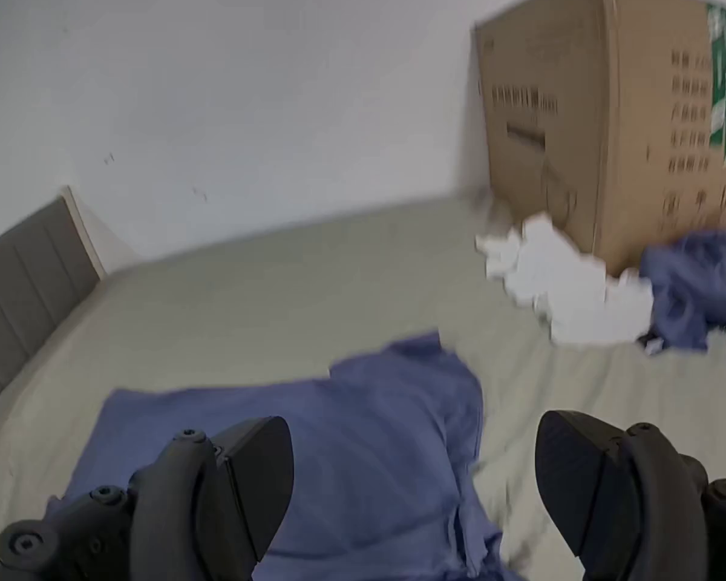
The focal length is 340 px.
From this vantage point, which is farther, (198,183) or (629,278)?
(198,183)

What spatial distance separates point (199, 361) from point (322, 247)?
418mm

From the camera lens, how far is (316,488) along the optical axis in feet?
1.10

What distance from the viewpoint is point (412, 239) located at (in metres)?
0.79

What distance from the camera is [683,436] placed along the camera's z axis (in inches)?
9.55

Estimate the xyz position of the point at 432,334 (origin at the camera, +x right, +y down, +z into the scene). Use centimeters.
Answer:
(9.7, 6.3, 47.4)

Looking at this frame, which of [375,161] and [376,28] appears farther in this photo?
[375,161]

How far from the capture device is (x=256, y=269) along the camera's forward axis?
33.04 inches

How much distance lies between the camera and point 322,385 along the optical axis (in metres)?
0.45

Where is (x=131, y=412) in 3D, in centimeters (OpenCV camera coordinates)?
(-39.8, 20.9, 48.7)

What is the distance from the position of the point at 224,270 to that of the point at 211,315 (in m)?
0.21

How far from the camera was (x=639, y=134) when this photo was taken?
0.34 metres

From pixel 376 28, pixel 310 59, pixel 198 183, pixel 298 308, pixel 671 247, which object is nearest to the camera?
pixel 671 247

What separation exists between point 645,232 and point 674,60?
281 mm

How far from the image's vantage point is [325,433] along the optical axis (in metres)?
0.39

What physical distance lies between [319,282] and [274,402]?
0.31m

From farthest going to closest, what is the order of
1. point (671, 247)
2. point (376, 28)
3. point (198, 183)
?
point (198, 183)
point (376, 28)
point (671, 247)

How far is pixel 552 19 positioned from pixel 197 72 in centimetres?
94.7

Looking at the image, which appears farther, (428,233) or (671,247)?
(428,233)

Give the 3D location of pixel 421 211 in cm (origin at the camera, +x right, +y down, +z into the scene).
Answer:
(15.8, -21.7, 91.8)

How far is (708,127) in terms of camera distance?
305 mm

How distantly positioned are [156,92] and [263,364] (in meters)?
0.93

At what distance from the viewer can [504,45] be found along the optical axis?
58.8 cm
